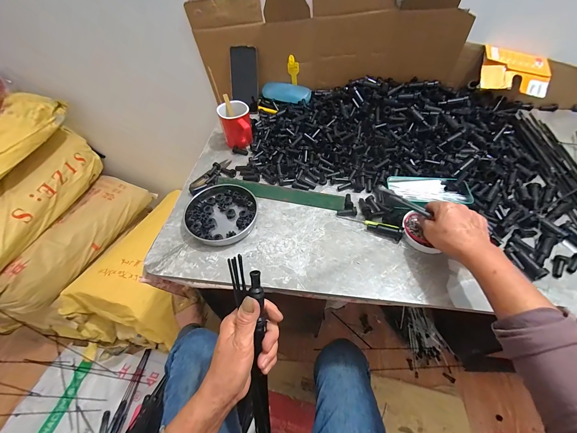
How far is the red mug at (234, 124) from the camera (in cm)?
61.1
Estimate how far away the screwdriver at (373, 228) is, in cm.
47.0
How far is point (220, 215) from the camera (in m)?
0.481
